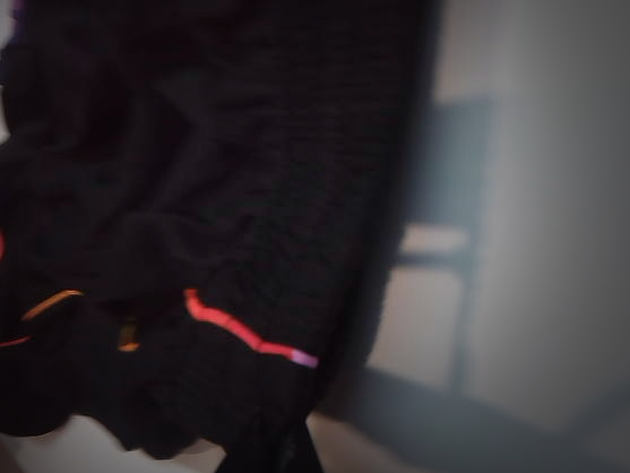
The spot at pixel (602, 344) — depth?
Looks like 0.087 metres.
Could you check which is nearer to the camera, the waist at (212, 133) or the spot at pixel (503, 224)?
The spot at pixel (503, 224), I think.
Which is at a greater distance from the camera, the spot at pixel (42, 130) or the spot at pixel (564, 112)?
Probably the spot at pixel (42, 130).
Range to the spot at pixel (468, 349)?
The camera is 0.106 metres from the spot at pixel (468, 349).
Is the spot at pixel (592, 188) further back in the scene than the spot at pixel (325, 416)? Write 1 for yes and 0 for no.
0
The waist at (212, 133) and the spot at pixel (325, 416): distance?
I'd say 0.085 metres.
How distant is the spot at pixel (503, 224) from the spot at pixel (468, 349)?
approx 0.027 metres
